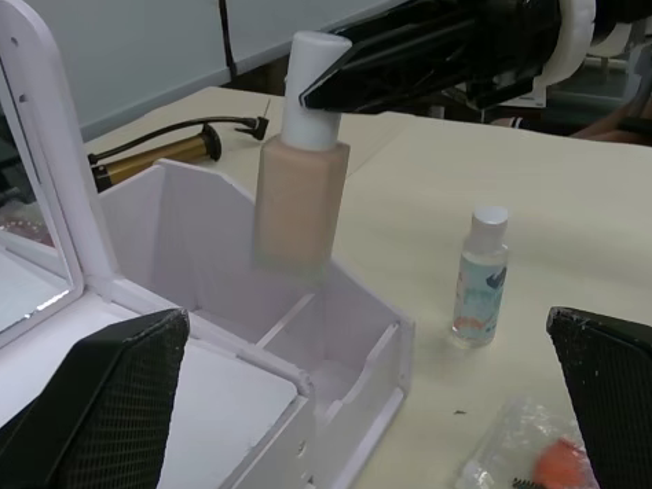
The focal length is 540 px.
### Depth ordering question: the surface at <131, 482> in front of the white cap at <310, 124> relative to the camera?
Yes

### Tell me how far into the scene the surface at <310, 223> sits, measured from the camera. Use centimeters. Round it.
Roughly 25 cm.

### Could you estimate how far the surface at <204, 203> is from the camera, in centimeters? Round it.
Roughly 36 cm from the viewpoint.

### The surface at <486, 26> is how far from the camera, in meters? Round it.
Approximately 0.22 m.

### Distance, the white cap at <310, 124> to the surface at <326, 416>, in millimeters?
I get 144 mm.

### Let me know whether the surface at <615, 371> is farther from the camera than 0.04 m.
Yes

